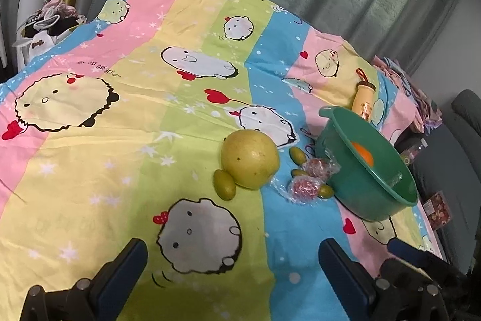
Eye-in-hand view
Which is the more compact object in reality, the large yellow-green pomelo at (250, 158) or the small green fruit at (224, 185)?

The small green fruit

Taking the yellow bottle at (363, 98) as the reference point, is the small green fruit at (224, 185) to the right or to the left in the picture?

Left

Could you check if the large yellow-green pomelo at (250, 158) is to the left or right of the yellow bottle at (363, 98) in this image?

Left

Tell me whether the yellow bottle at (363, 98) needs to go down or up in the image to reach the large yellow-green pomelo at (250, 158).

Down

